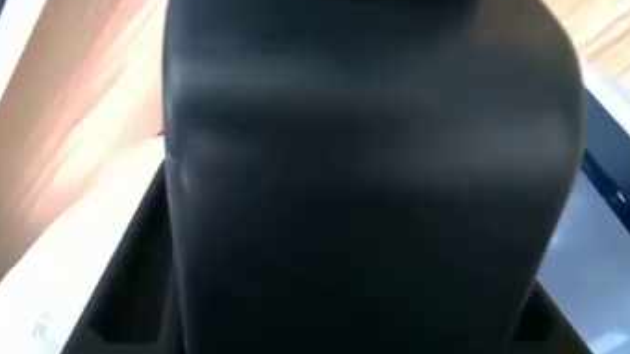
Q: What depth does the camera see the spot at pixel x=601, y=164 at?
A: Depth: 13.3 centimetres.
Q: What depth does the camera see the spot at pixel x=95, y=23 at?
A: Depth: 46.2 centimetres.
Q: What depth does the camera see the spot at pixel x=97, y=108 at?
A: Depth: 52.9 centimetres.
